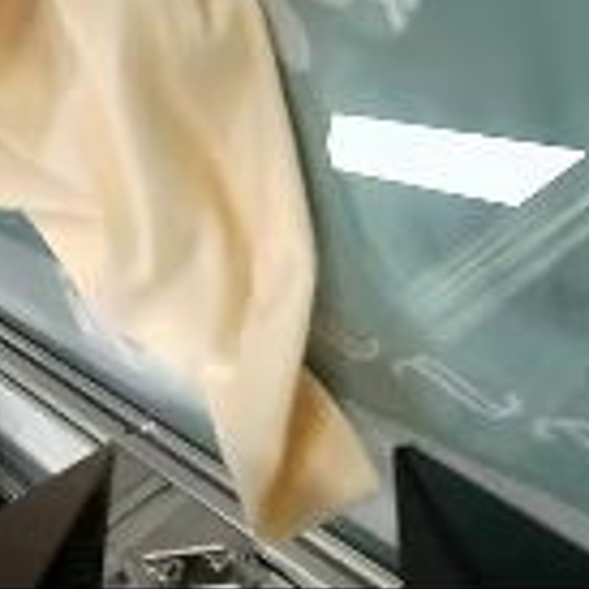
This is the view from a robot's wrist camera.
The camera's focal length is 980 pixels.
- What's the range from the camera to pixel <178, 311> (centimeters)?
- 26.6 cm
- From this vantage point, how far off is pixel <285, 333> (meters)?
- 0.253 m
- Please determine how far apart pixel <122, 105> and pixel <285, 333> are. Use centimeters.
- 7.6 cm
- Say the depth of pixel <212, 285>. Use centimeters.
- 25.1 cm
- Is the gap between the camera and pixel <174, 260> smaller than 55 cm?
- yes
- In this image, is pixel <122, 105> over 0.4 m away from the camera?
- no
